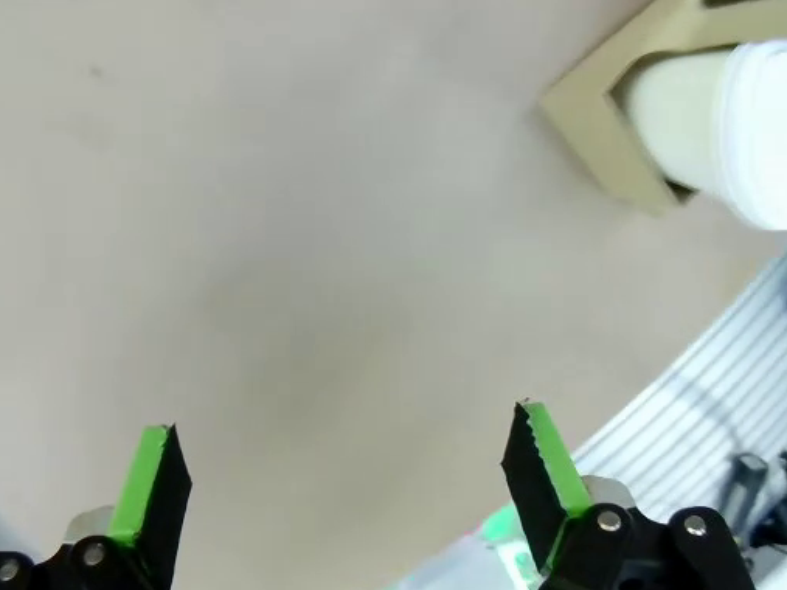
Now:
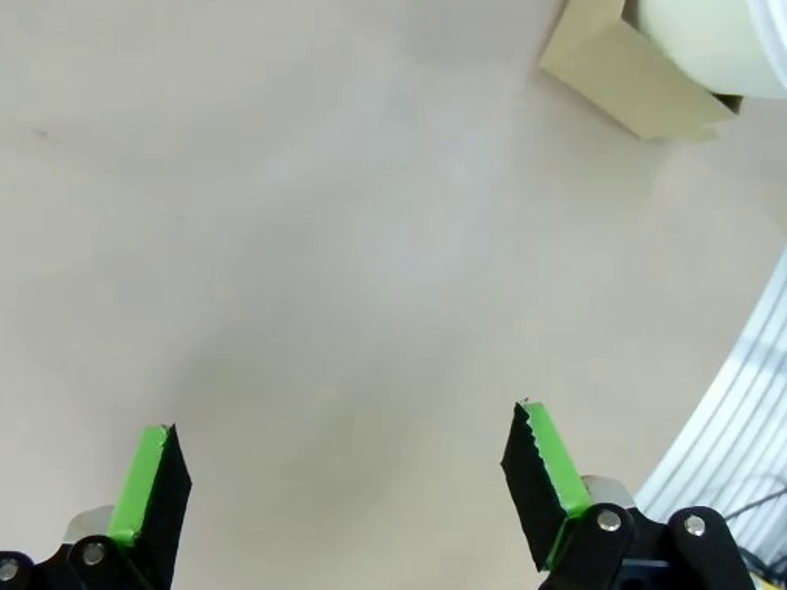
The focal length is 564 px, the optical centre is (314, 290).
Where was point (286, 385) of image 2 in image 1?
[251, 322]
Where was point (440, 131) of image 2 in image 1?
[431, 144]
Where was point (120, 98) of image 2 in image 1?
[166, 51]
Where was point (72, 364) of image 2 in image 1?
[78, 265]
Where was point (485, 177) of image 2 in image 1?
[459, 192]
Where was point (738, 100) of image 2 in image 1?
[689, 191]
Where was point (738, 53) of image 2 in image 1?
[694, 165]
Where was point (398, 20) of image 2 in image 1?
[422, 39]
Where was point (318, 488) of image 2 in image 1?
[258, 411]
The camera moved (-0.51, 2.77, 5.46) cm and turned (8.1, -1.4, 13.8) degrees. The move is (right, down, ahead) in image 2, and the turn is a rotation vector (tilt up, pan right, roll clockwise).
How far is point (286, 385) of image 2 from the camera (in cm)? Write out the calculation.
In image 1: (251, 322)
Lens distortion: small
Without the rotation = (251, 322) rotated by (-8.1, 1.4, -13.8) degrees = (283, 415)
Parallax in y = 415 - 385 = 30 px
Pixels from centre = 415 - 290 = 125 px
Depth = (focal length * move down - pixels from centre * move ahead) / parallax = (564 * 2.77 - 125 * 5.46) / 30 = (1562.28 - 682.5) / 30 = 879.78 / 30 = 29.3 cm
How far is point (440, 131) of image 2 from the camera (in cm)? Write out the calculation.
In image 1: (431, 144)
Lens distortion: small
Without the rotation = (431, 144) rotated by (-8.1, 1.4, -13.8) degrees = (414, 201)
Parallax in y = 201 - 131 = 70 px
Pixels from centre = 201 - 290 = -89 px
Depth = (focal length * move down - pixels from centre * move ahead) / parallax = (564 * 2.77 - (-89) * 5.46) / 70 = (1562.28 - (-485.94)) / 70 = 2048.22 / 70 = 29.3 cm
